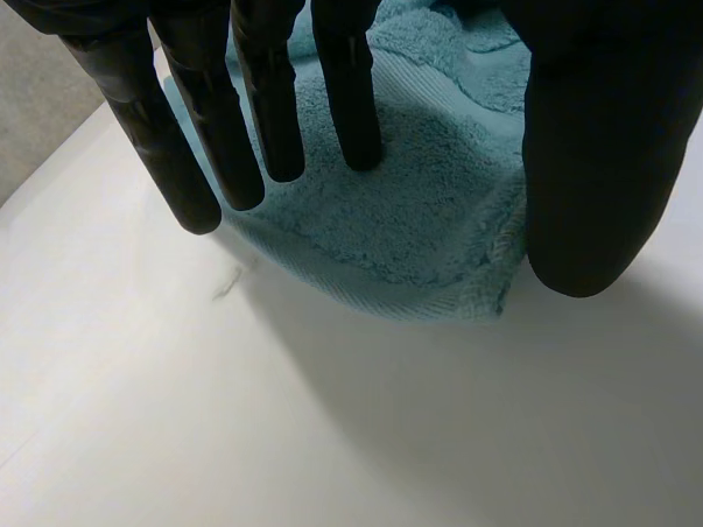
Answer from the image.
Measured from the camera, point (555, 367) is 12.2 cm away.
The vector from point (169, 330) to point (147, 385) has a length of 2.6 cm.
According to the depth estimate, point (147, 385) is 19.2 cm from the camera.
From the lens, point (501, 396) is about 12.4 cm away.
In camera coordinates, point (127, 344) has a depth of 21.9 cm.
